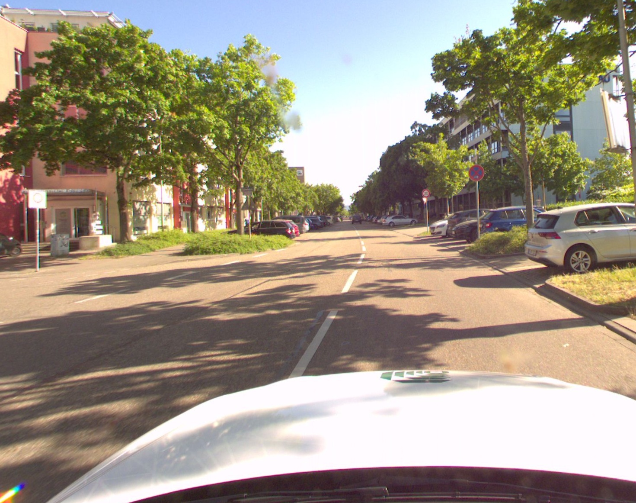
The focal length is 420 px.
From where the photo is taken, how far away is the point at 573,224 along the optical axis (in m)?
8.06

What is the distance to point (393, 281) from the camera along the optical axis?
30.6 ft

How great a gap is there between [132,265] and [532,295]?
52.9ft

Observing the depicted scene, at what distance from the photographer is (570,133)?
138 ft

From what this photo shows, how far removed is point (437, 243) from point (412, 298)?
13.7 m

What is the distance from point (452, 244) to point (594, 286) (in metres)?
12.2

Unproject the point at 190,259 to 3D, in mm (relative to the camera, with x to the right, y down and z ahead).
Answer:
(-5101, 249, 19360)

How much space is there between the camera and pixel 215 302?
8.52 m

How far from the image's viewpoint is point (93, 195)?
100 ft

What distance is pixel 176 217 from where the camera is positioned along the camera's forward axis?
41.1 m

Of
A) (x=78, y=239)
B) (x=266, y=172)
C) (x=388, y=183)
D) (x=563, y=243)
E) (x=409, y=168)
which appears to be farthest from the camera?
(x=388, y=183)

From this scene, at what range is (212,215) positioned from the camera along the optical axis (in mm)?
53010

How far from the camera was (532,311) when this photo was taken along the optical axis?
5939mm

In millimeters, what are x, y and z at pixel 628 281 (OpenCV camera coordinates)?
(5387, 561, 6428)

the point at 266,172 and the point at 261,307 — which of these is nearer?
the point at 261,307

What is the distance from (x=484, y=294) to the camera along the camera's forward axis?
742 cm

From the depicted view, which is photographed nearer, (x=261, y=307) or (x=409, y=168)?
(x=261, y=307)

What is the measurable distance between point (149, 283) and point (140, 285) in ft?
0.74

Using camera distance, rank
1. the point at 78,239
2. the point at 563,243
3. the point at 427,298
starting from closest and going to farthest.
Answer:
the point at 427,298, the point at 563,243, the point at 78,239

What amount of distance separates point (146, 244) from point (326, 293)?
18.3 m

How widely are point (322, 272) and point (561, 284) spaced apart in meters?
6.23

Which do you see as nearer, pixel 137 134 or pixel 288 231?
pixel 137 134

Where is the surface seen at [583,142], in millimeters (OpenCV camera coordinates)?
(33696, -13525, 46831)
